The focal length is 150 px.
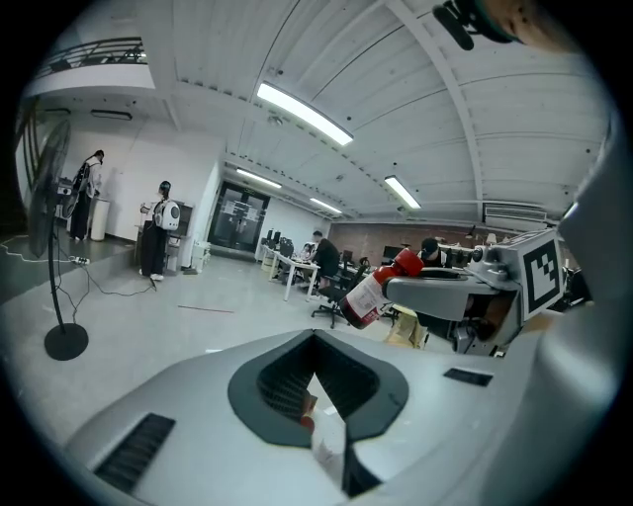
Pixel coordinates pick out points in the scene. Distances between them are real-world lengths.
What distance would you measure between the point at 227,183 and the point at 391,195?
514.5 centimetres

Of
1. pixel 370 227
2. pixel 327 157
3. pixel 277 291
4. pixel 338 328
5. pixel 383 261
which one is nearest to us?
pixel 338 328

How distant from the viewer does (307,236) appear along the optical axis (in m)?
5.507

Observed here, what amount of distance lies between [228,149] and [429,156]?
4154 mm

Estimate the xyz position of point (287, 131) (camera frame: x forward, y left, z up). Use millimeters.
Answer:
(1933, 464, 1877)

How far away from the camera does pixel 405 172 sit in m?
2.377

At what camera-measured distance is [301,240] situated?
5423 millimetres

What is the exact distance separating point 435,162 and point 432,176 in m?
0.401

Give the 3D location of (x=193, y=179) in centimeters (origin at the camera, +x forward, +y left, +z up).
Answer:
(223.8, 240.7, 141.8)

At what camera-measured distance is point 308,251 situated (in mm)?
4136

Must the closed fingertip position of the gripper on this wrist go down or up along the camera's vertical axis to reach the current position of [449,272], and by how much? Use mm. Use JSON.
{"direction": "up", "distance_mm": 28}

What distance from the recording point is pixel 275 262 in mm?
3618

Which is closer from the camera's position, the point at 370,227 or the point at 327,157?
the point at 327,157

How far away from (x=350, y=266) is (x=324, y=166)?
327.5 centimetres

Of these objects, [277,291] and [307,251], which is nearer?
[277,291]

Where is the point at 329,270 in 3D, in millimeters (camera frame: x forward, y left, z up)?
(3068, -264, -382)

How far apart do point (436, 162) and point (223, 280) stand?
14.539 ft

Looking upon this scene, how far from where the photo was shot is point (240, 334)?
1.398 meters

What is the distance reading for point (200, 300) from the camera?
1.709 meters

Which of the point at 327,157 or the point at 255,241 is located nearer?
the point at 327,157

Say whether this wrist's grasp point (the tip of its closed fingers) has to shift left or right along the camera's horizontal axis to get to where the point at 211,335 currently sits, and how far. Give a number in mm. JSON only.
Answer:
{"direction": "left", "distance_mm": 1073}

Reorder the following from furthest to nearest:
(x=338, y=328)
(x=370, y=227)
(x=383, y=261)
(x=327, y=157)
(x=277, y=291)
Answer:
(x=370, y=227) → (x=383, y=261) → (x=277, y=291) → (x=327, y=157) → (x=338, y=328)

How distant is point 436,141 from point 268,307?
3496mm

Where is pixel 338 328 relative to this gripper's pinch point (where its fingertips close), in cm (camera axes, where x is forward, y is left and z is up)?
(199.9, -32.1, -111.5)

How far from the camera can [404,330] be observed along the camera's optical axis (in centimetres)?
163.9

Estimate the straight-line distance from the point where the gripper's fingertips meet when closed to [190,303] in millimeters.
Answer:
2276

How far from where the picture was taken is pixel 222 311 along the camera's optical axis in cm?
168.1
